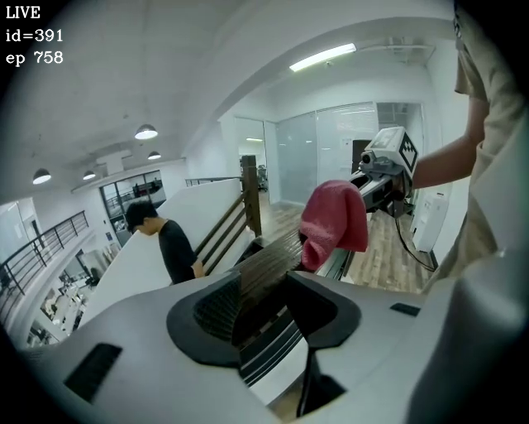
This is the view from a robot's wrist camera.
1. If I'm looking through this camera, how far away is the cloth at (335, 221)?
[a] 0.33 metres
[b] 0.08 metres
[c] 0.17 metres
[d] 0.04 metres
[c] 0.17 metres
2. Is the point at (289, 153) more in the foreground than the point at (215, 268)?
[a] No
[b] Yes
[a] No
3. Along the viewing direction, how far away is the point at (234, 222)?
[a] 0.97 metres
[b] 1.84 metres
[b] 1.84 metres
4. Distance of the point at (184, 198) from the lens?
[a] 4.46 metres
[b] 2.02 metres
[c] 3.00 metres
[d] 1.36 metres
[d] 1.36 metres
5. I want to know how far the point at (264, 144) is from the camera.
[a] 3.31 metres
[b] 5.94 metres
[a] 3.31 metres
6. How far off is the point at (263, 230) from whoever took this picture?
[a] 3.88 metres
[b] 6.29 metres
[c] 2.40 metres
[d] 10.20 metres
[c] 2.40 metres
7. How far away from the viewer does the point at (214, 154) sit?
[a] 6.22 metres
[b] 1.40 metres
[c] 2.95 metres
[c] 2.95 metres
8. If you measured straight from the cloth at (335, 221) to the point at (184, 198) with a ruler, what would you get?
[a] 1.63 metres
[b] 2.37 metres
[a] 1.63 metres
